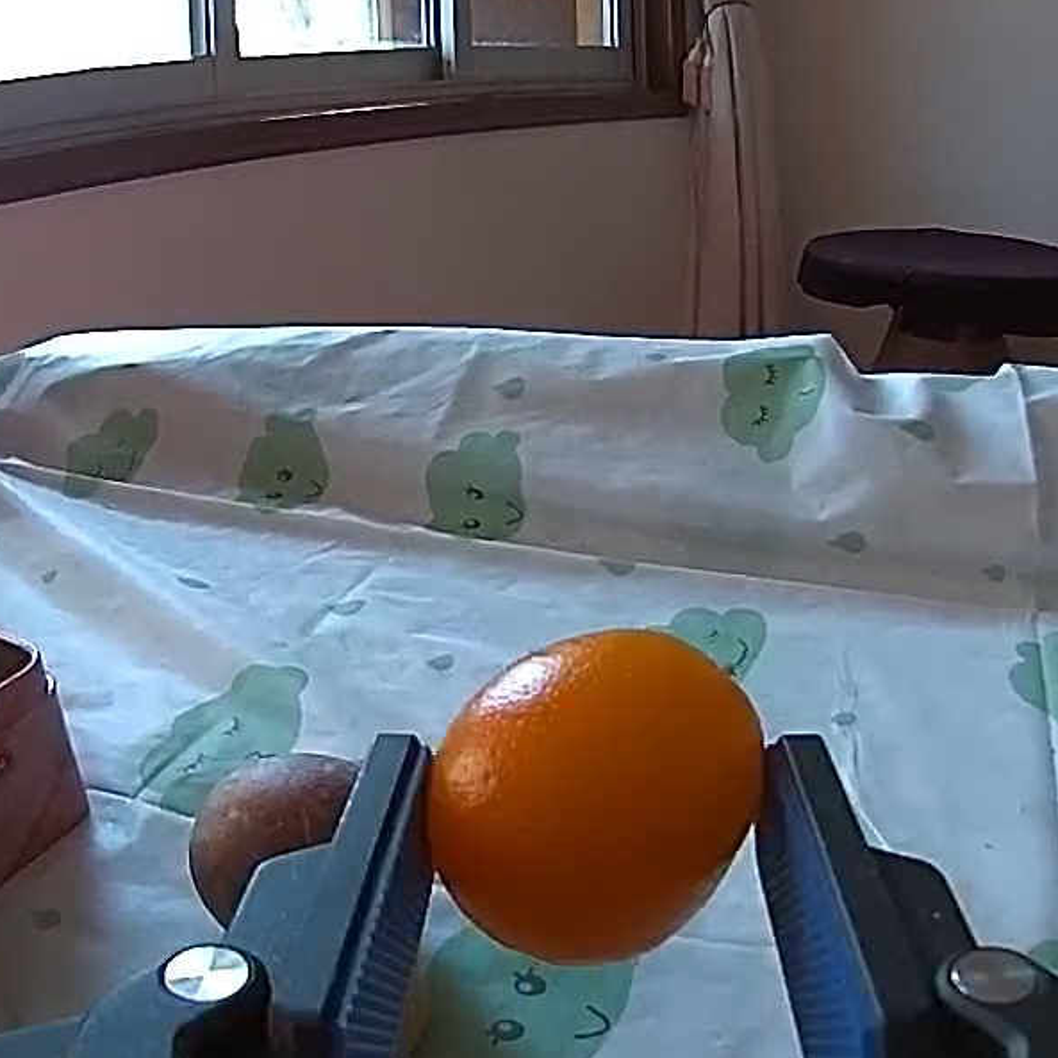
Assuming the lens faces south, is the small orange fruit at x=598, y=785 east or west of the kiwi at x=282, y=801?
West

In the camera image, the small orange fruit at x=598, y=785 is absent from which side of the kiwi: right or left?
Left

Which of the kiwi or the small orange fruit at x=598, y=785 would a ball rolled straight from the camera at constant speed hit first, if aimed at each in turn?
The small orange fruit

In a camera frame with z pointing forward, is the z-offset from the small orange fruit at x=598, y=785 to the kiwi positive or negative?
Positive

